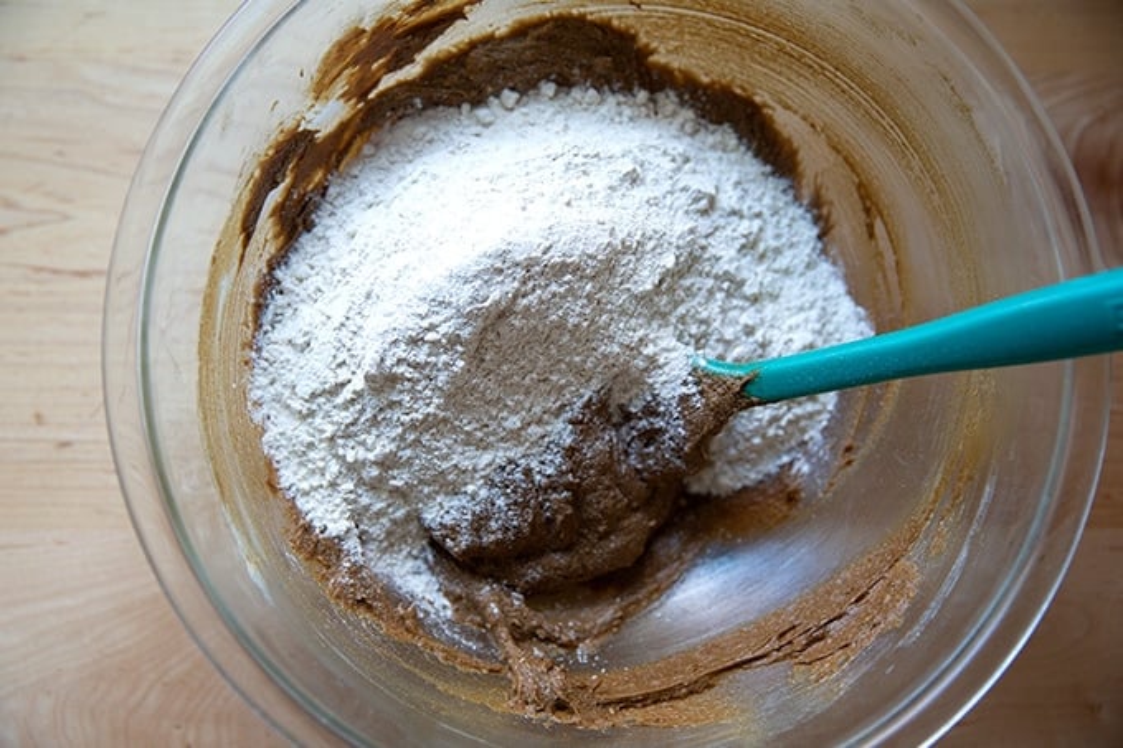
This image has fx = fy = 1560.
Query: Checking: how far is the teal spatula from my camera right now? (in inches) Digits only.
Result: 16.9
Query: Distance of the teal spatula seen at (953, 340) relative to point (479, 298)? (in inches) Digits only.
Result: 5.5
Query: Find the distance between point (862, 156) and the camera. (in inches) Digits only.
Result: 20.1
